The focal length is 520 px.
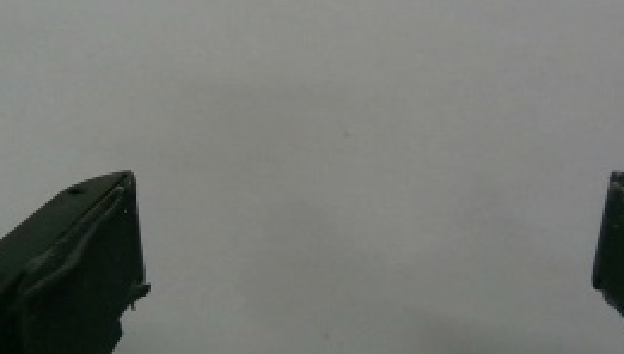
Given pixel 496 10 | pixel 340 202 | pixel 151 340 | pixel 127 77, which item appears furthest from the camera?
pixel 496 10

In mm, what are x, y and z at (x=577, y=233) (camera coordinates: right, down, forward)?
(74, 16, 143)

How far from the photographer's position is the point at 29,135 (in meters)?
0.155

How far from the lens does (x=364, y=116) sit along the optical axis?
0.531 feet

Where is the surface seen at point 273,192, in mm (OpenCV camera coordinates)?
(-11, 4, 147)

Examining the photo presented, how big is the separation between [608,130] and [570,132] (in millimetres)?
13

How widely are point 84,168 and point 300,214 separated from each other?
0.063 meters

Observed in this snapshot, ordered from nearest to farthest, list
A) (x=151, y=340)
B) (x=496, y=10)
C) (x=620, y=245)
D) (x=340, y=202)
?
(x=620, y=245)
(x=151, y=340)
(x=340, y=202)
(x=496, y=10)

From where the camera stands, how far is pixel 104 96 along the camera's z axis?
0.535 feet

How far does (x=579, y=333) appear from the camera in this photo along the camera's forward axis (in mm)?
129

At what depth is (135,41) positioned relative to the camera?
17.6 cm

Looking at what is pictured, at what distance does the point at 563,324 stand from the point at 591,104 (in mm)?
76

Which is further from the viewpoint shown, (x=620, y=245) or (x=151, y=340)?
(x=151, y=340)

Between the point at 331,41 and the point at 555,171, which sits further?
the point at 331,41

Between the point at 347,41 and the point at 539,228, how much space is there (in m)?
0.086

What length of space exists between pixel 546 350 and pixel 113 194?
0.352ft

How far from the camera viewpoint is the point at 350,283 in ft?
0.441

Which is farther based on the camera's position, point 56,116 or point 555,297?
point 56,116

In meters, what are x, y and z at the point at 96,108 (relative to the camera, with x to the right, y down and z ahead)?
(-0.066, -0.021, 0.160)

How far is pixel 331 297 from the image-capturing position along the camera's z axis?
133 mm

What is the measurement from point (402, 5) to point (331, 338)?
0.122 m

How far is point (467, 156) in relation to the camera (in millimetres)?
155

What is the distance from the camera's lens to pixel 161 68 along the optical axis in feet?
0.556
